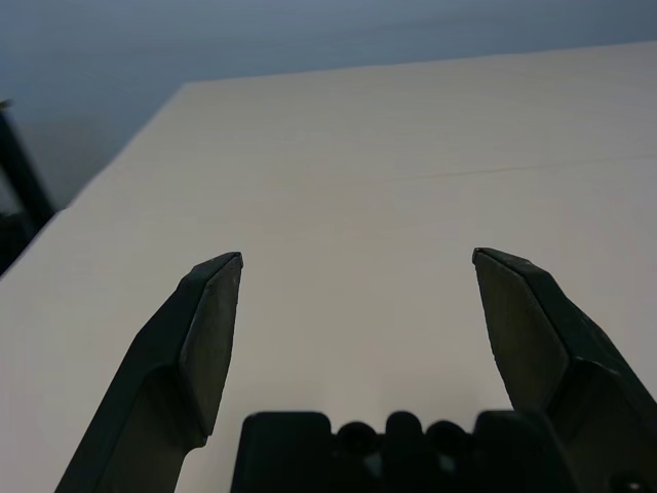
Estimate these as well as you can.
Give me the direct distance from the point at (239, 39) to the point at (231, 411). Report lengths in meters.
0.736
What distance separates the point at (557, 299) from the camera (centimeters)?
9.3
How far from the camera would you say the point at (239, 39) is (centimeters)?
75.9
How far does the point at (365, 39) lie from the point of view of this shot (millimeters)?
751
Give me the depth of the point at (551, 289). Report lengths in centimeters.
9.6
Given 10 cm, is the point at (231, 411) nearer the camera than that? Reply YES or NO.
NO.
